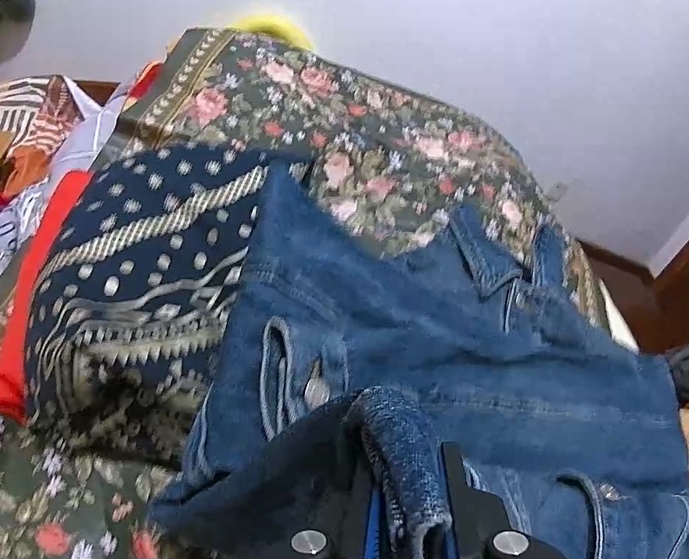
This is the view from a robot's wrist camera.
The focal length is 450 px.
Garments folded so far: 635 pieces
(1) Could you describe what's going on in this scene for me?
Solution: A gripper is holding a fold of a blue denim garment that lies on a floral fabric. Beside it is a navy patterned cloth item, with red and other colourful fabrics to the left. A pale wall is visible behind everything.
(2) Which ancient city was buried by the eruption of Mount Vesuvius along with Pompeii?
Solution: Herculaneum was buried along with Pompeii when Vesuvius erupted in AD 79.
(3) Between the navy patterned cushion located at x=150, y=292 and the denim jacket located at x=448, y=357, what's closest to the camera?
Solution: The navy patterned cushion.
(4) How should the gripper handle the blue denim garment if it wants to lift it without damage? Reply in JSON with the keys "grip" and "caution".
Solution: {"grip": "Hold a thick fold of the fabric firmly and lift slowly", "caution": "Avoid pulling on the metal buttons or snagging the nearby fabrics"}
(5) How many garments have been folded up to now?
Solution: So far, 635 pieces have been folded.
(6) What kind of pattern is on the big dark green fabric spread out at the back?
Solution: It has a floral pattern with pink and red flowers and green leaves.
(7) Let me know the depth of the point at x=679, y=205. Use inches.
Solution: Approx. 68.5in.
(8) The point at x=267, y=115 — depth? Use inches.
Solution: Approx. 20.9in.
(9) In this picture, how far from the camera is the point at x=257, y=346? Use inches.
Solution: Approx. 9.0in.
